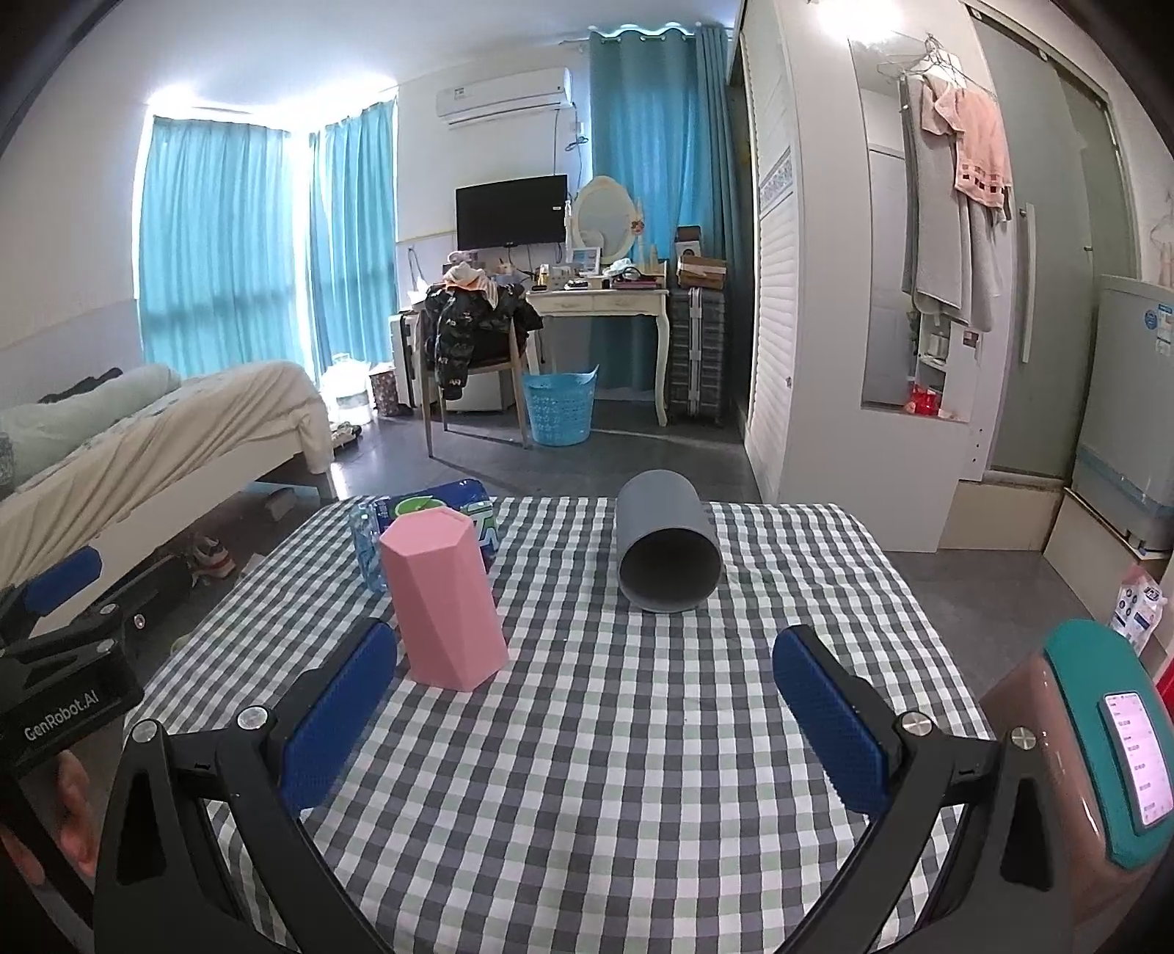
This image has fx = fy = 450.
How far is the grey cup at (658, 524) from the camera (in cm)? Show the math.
True span: about 11.2 cm
Edges: (646, 471), (680, 612)
Span in pixels = sqrt((680 - 646)^2 + (612 - 471)^2) = 145 px
Distance from the camera = focal length * true span / span in pixels = 450 * 11.2 / 145 = 34.8 cm
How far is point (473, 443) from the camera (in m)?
2.175
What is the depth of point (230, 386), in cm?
112.2
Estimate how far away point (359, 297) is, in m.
2.944
